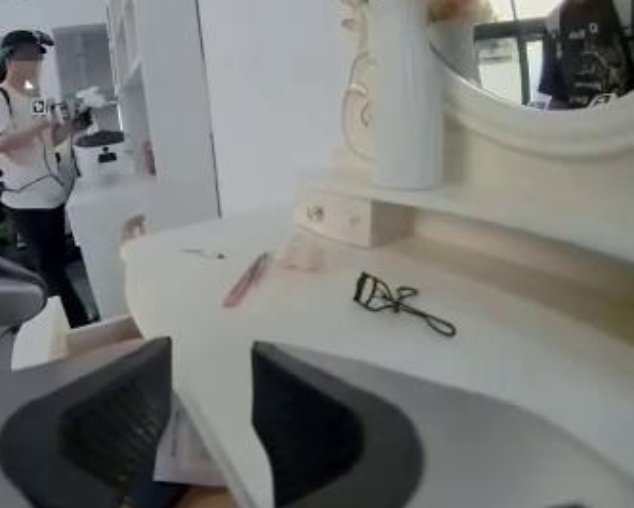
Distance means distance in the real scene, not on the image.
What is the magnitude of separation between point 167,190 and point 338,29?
826mm

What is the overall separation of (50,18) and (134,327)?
342.2cm

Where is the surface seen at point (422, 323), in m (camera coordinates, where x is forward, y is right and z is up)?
(0.279, 0.099, -0.065)

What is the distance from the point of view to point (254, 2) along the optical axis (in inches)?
22.65

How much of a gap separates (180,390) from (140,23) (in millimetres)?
1140

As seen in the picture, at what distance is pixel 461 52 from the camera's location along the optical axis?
358 millimetres

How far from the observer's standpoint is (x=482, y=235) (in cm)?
39.9

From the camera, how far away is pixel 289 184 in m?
0.733

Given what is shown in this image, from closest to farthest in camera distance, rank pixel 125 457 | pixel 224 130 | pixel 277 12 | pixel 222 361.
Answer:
1. pixel 125 457
2. pixel 222 361
3. pixel 277 12
4. pixel 224 130

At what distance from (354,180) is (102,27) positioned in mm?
3351

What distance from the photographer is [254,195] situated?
894 millimetres

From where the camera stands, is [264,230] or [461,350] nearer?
[461,350]

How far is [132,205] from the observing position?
0.890m

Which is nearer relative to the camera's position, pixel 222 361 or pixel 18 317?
pixel 18 317

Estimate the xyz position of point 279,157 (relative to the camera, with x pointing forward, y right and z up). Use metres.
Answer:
(0.729, -0.090, 0.252)

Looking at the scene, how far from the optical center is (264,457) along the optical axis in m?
0.162

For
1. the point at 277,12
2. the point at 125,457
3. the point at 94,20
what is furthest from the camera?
the point at 94,20

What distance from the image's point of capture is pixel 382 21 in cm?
29.5

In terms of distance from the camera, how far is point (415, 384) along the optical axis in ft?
0.279

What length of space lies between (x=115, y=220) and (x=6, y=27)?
2918 mm

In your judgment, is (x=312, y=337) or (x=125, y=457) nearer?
(x=125, y=457)

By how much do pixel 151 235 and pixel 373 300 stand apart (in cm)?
40.0

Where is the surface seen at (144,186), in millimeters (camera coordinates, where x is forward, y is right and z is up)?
(972, -673, 260)
